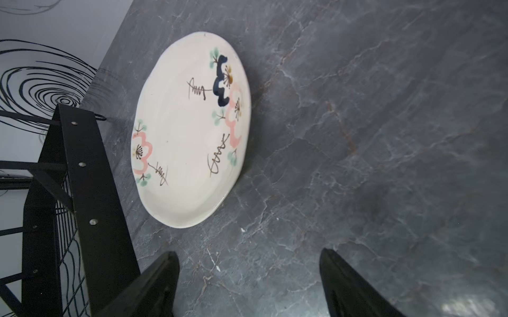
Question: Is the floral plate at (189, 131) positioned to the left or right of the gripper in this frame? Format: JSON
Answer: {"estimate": "left"}

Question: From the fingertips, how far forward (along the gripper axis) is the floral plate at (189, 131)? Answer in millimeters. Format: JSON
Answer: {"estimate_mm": 140}

